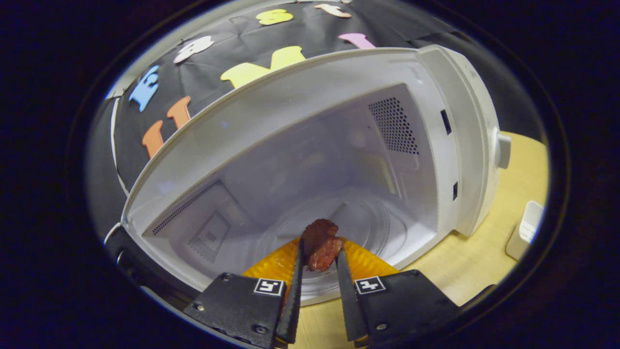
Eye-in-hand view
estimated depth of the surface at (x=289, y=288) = 2.4 inches.
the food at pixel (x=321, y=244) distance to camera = 4.2 inches.
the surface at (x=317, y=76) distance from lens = 2.2 inches.
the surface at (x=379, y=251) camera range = 7.0 inches.
